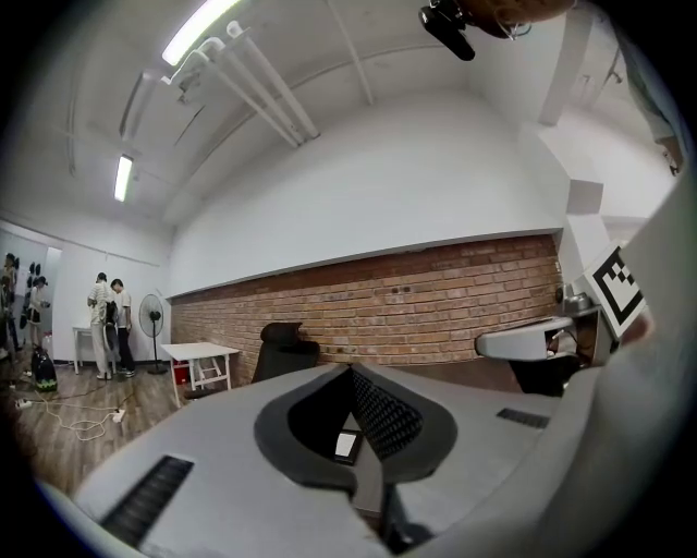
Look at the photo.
The spot at (237,198) vs the spot at (408,274), which is nearer the lens?
[1] the spot at (408,274)
[2] the spot at (237,198)
[1]
the camera and the spot at (387,251) less than 0.65 metres apart?
[1] No
[2] Yes
[1]
Find the depth of the spot at (245,330).
[1] 3.76 metres
[2] 1.41 metres
[3] 6.12 metres
[4] 2.30 metres
[2]
I need to know which of the spot at (417,304) and the spot at (259,340) is farther from the camera.
[1] the spot at (417,304)
[2] the spot at (259,340)
[2]
How much distance lies between the spot at (408,274) and the spot at (417,304), point to point?
[1] 0.08 metres
[2] 0.12 metres
[3] 0.19 metres
[3]
